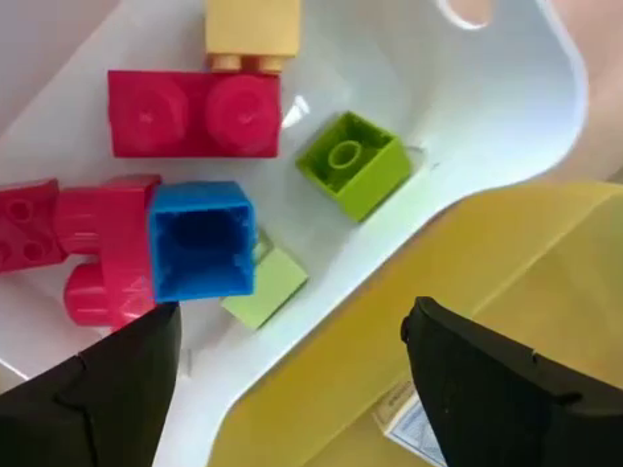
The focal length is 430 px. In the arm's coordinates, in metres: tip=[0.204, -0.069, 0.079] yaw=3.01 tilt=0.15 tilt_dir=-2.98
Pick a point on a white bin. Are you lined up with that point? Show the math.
White bin: at (516, 91)
Going straight down, the gripper lands at: (256, 240)
Offset right in the image ≈ 0.078 m
Offset up in the image ≈ 0.056 m
Image right, in the arm's axes = (cos(yaw), sin(yaw)) = (cos(3.01), sin(3.01)) = (-0.991, 0.131)
Image up, in the arm's axes = (-sin(yaw), cos(yaw)) = (-0.131, -0.991)
Move = offset right × image right + offset up × image up = 0.078 × (-0.991, 0.131) + 0.056 × (-0.131, -0.991) = (-0.085, -0.045) m
New position = tip + move = (0.204, -0.069) + (-0.085, -0.045) = (0.119, -0.114) m
Length of the move = √((-0.085)² + (-0.045)²) = 0.096 m
Lined up (within 0.02 m)? 0.096 ≥ 0.02, so no
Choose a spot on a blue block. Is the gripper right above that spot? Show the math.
Blue block: at (204, 241)
Going straight down, the gripper lands at: (256, 240)
Offset right in the image ≈ -0.022 m
Offset up in the image ≈ 0.004 m
Image right, in the arm's axes = (cos(yaw), sin(yaw)) = (cos(3.01), sin(3.01)) = (-0.991, 0.131)
Image up, in the arm's axes = (-sin(yaw), cos(yaw)) = (-0.131, -0.991)
Move = offset right × image right + offset up × image up = -0.022 × (-0.991, 0.131) + 0.004 × (-0.131, -0.991) = (0.021, -0.007) m
New position = tip + move = (0.204, -0.069) + (0.021, -0.007) = (0.225, -0.076) m
Length of the move = √(0.021² + (-0.007)²) = 0.022 m
Lined up (within 0.02 m)? 0.022 ≥ 0.02, so no
